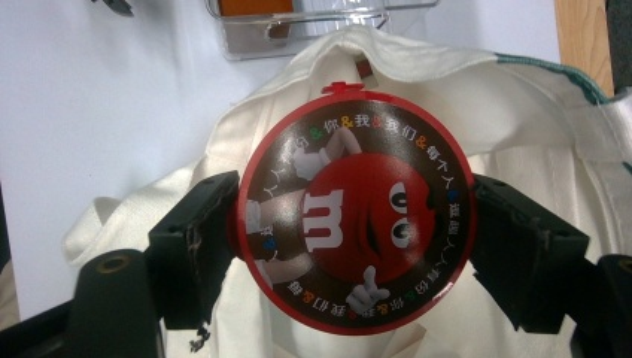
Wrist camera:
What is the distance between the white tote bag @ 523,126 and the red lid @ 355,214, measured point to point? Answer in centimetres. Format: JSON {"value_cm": 14.6}
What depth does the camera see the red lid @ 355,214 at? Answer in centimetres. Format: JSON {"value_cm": 8.8}
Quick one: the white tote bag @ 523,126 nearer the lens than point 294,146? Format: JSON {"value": false}
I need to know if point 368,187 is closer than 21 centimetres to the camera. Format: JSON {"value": true}
